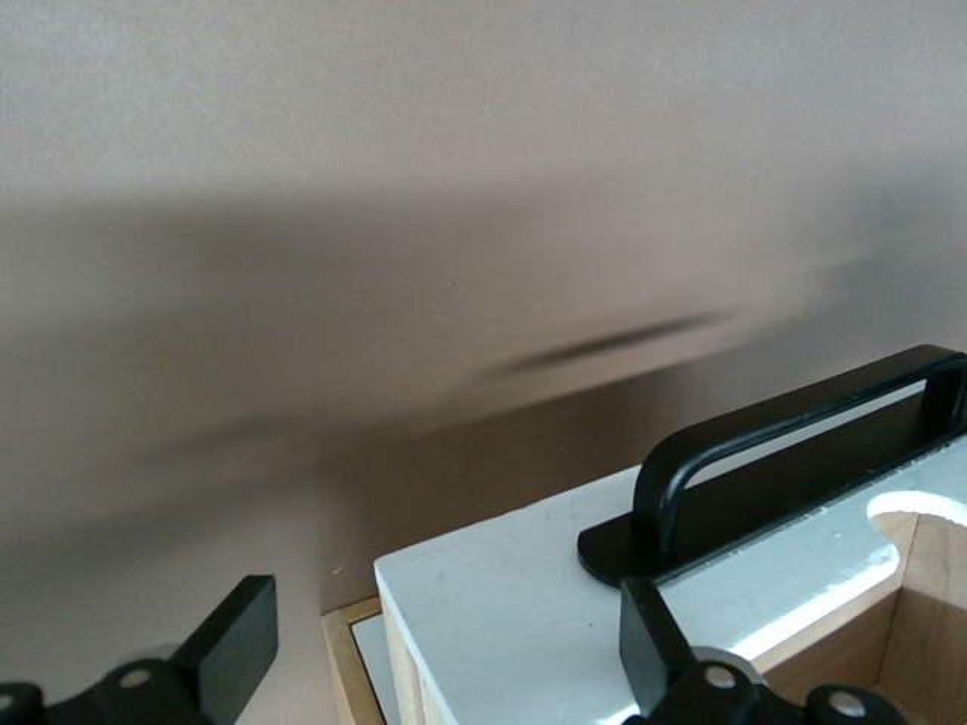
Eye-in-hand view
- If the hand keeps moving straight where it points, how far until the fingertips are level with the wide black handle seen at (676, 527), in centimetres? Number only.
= 3.5
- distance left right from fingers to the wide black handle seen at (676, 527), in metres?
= 0.074 to the right
